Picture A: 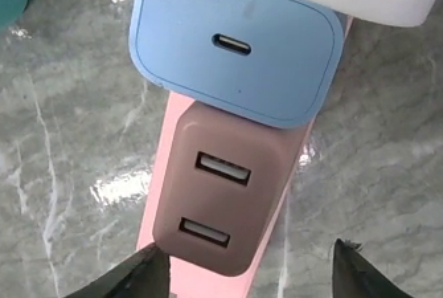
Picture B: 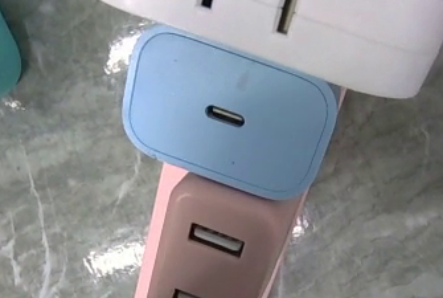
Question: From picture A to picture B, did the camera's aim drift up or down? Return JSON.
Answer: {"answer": "up"}

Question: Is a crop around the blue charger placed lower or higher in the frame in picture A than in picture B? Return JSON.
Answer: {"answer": "higher"}

